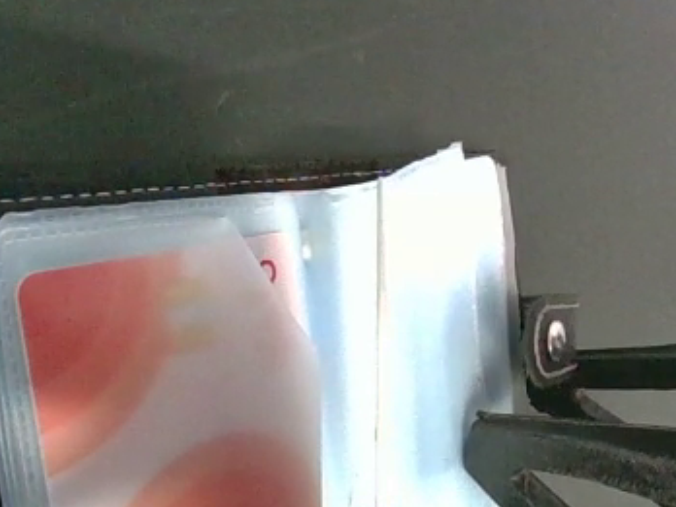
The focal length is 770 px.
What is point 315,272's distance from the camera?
0.15 meters

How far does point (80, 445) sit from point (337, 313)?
6.0 centimetres

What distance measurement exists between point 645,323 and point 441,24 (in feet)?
0.53

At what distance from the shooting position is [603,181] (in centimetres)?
26.4

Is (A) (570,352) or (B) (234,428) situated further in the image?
(A) (570,352)

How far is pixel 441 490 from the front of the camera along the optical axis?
18.0 centimetres

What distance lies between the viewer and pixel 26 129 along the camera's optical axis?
11.5cm

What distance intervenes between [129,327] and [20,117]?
0.04 m

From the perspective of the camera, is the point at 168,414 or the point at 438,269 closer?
the point at 168,414

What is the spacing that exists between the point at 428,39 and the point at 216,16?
6.5 centimetres

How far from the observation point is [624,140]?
10.96 inches

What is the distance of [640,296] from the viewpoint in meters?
0.29

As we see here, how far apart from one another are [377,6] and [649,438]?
111mm

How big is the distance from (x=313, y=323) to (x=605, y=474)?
71 mm

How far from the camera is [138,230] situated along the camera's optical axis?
0.11 meters

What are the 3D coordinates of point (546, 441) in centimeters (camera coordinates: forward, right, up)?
(16.8, 4.7, -4.3)

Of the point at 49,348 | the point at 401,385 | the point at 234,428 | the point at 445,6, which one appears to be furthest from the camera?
the point at 445,6

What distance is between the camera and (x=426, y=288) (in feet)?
0.57

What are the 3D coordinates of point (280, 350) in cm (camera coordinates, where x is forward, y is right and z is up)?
(13.4, -1.0, -1.7)

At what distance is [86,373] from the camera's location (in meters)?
0.11

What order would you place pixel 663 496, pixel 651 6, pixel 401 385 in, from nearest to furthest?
pixel 663 496
pixel 401 385
pixel 651 6

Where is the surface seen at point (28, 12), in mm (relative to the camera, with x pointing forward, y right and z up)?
(116, -46, 35)

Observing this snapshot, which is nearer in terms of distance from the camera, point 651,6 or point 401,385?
point 401,385
